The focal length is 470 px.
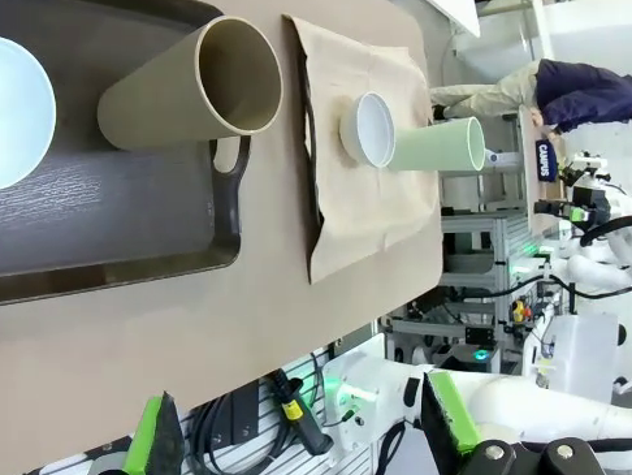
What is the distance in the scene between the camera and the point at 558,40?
3.47 metres

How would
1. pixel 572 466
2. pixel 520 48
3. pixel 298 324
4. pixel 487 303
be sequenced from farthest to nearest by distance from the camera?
1. pixel 520 48
2. pixel 487 303
3. pixel 298 324
4. pixel 572 466

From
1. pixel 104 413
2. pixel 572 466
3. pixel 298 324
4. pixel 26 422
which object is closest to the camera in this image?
pixel 572 466

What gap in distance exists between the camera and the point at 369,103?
2.362ft

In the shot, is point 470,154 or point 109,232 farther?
point 470,154

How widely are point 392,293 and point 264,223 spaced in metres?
0.45

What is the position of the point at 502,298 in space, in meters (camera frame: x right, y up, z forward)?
(0.960, -0.316, 2.291)

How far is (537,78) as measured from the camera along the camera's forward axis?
2.26 meters

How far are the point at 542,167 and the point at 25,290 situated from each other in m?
2.35

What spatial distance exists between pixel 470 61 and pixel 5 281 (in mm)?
4136

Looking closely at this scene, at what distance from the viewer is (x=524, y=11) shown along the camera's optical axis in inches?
134.87

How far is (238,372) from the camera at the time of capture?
59.2 centimetres

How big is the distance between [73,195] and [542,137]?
2.51m

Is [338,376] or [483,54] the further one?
[483,54]

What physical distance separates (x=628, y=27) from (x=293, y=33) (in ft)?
12.70

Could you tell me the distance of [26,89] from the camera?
1.008 feet

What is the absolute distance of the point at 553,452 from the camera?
0.309 ft

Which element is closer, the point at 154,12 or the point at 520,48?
the point at 154,12

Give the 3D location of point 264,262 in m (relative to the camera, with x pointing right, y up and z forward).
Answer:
(-0.069, -0.033, 0.634)

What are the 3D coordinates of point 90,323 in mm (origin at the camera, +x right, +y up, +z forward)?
(-214, -84, 410)

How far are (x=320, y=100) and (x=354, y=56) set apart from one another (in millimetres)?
142

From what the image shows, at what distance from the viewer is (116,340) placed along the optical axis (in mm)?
434

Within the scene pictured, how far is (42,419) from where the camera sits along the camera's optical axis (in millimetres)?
360
